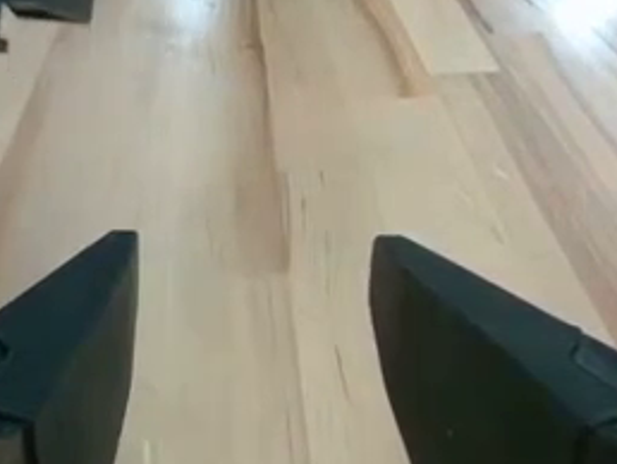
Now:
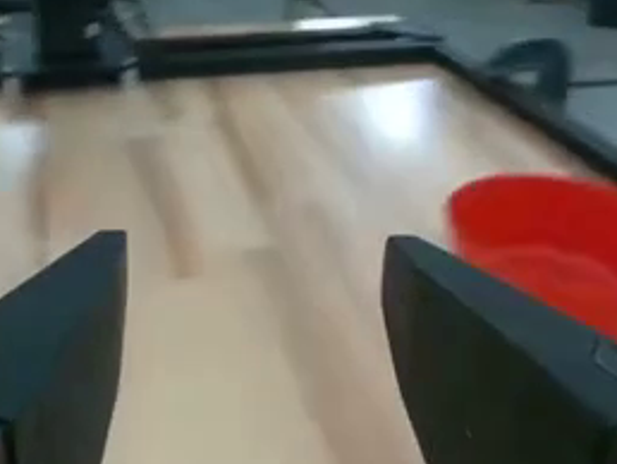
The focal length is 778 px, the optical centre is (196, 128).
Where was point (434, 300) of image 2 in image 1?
on the gripper
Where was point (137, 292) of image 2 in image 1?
[358, 105]
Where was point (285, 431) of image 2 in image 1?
[519, 233]
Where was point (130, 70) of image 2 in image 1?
out of view
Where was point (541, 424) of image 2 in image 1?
on the gripper
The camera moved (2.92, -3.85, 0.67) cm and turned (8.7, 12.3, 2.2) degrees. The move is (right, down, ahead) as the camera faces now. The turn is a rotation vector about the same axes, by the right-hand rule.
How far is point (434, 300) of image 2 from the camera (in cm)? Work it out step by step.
Match in image 1: it moves with the camera, so can't triangulate
Depth by eye ≈ 8.8 cm
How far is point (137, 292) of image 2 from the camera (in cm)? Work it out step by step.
Match in image 1: (358, 105)
Lens distortion: small
Without the rotation = (358, 105) rotated by (-8.7, -12.3, -2.2) degrees = (190, 220)
Disparity in y = 220 - 292 = -72 px
Pixels from centre = 220 - 128 = 92 px
Depth = (focal length × move down - pixels from centre × move ahead) / disparity = (778 × (-3.85) - 92 × 0.67) / (-72) = (-2995.3 - 61.64) / (-72) = -3056.94 / (-72) = 42.5 cm
